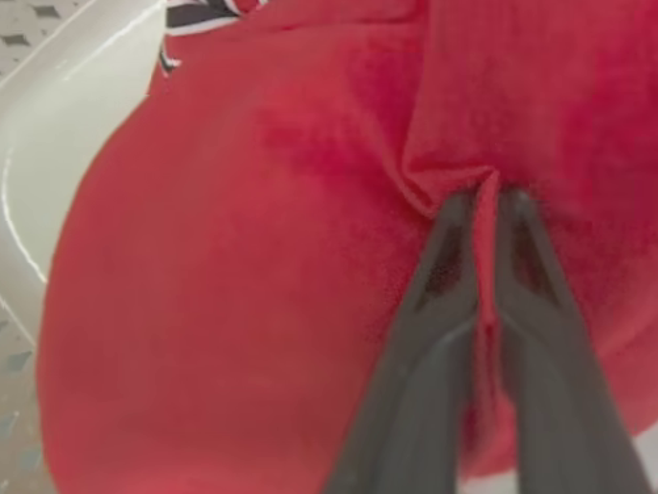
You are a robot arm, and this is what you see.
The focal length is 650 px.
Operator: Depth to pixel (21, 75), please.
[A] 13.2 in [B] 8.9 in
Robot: B
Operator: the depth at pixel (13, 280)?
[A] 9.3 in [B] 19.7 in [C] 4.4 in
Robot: A
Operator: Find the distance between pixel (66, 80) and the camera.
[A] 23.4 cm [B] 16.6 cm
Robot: A
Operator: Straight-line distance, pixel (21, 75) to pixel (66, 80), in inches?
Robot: 0.5 in
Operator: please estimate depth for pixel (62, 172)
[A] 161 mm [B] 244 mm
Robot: B
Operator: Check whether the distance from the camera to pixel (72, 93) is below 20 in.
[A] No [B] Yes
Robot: B
